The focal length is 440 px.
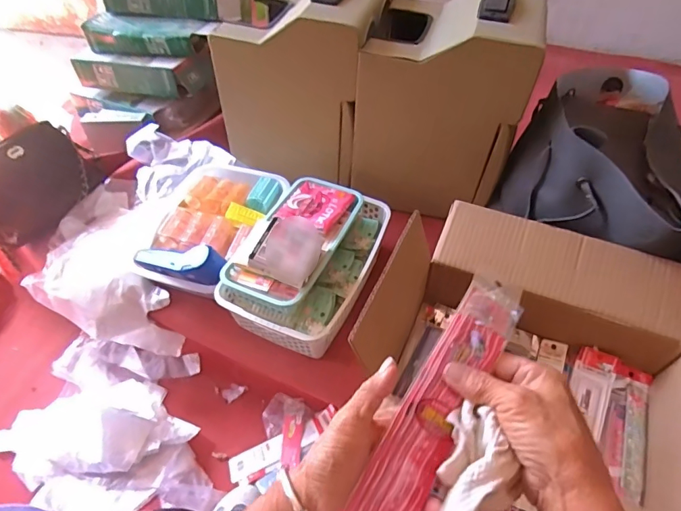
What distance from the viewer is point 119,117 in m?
1.108

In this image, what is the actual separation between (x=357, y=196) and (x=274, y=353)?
344 millimetres

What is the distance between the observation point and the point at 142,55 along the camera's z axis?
1142 millimetres

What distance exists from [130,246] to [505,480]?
0.828m

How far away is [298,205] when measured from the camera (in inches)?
29.30

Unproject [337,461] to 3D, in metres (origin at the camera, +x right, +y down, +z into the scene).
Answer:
(-0.002, 0.136, 0.294)

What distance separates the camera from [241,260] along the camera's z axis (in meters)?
0.686

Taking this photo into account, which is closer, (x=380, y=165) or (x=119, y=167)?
(x=380, y=165)

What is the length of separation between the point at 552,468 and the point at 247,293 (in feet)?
1.594

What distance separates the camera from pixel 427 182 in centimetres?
84.9

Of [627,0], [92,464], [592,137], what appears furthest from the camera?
[627,0]

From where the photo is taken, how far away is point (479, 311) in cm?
34.6

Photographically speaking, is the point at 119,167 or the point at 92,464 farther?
the point at 119,167

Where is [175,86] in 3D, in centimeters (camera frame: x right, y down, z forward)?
(-40.8, -41.9, 109.8)

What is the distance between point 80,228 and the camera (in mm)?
924

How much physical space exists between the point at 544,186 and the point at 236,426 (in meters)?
0.673

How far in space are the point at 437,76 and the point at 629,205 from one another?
1.105 feet

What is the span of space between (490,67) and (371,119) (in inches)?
8.71

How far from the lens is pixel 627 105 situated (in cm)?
77.7

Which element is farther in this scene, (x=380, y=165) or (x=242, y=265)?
(x=380, y=165)

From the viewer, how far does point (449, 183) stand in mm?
832

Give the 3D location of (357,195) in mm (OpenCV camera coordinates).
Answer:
(30, -105, 773)

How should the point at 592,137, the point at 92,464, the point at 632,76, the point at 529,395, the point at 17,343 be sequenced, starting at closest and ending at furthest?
the point at 529,395
the point at 592,137
the point at 92,464
the point at 632,76
the point at 17,343
